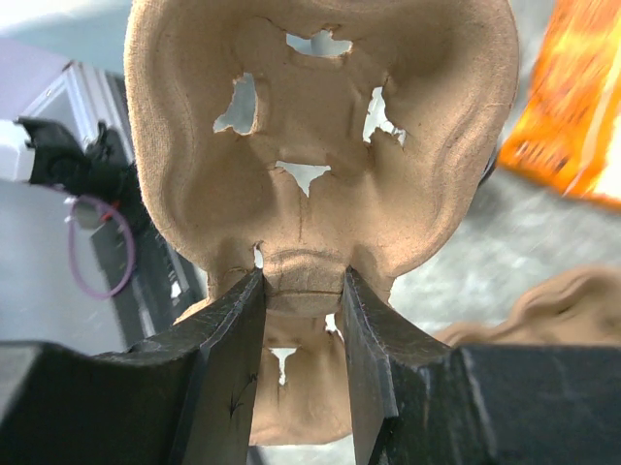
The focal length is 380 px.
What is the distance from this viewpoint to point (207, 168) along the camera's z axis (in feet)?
0.392

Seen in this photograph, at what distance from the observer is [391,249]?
0.454 ft

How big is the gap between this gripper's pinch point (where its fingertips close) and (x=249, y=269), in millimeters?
22

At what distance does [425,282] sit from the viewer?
16.21 inches

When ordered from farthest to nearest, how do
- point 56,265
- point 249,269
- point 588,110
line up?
1. point 56,265
2. point 588,110
3. point 249,269

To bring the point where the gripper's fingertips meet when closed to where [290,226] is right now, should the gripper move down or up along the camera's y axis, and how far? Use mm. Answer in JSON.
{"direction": "up", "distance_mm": 20}

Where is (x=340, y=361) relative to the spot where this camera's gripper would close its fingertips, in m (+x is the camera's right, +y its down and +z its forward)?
(0.015, 0.038, 0.014)

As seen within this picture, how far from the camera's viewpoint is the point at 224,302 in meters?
0.106

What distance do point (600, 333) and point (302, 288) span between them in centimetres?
31.3

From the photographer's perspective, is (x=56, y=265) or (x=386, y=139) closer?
(x=386, y=139)

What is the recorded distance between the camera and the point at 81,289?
0.613 metres

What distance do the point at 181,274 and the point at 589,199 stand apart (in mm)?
495

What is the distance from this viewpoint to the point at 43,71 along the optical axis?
708 mm

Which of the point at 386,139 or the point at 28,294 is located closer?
the point at 386,139

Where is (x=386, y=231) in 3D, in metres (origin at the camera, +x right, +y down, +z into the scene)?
(0.025, 0.000, 0.139)

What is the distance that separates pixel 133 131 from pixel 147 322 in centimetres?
51.4

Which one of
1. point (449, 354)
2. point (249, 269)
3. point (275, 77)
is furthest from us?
point (249, 269)

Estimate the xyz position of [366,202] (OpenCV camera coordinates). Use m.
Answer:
(0.018, -0.010, 0.142)

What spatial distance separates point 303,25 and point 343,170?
5.2 cm

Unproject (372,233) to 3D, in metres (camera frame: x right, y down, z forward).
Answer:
(0.020, 0.001, 0.141)

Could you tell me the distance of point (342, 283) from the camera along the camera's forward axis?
14.0cm

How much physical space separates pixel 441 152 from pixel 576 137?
316 mm

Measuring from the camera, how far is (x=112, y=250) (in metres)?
0.597

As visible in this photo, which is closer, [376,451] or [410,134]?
[376,451]

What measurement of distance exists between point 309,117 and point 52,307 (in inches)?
27.20

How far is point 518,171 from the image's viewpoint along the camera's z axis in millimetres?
384

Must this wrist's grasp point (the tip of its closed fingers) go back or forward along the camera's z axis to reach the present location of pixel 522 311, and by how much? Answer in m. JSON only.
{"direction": "forward", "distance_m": 0.169}
